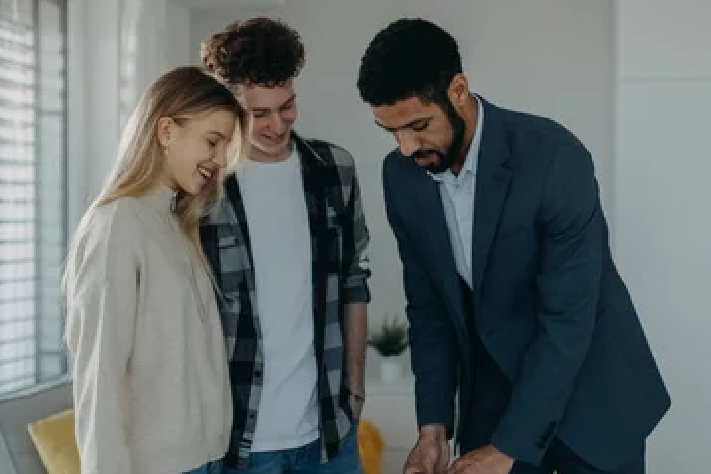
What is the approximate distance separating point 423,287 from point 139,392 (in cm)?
61

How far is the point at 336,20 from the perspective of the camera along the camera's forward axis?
5.36 m

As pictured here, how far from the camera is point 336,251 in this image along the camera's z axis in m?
2.37

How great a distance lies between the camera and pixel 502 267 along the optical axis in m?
2.10

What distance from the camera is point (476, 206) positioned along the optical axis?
2.09 m

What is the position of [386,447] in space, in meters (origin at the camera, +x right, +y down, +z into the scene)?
(0.13, 0.87, 4.85)

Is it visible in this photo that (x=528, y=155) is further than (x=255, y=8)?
No

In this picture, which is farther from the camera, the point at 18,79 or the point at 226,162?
the point at 18,79

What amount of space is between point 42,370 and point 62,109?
3.18 feet

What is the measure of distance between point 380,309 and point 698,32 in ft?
6.06

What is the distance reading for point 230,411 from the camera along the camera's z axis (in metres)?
2.10

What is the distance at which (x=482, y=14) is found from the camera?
525 cm

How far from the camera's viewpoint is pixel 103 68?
14.7 feet

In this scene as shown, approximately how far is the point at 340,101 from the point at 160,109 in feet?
11.1

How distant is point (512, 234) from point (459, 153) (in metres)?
0.17

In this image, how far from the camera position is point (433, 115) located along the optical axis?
201 cm

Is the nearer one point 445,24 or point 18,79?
point 18,79

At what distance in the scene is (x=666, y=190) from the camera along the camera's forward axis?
14.9 ft

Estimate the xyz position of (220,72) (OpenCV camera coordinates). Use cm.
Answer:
(-26, -32, 226)

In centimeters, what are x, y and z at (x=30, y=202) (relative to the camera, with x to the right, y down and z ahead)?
(-114, -12, 412)

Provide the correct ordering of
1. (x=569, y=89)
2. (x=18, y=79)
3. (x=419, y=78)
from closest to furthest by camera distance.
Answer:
(x=419, y=78) < (x=18, y=79) < (x=569, y=89)

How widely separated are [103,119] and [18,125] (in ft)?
1.65

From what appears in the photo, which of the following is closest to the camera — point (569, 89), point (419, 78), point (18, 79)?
point (419, 78)
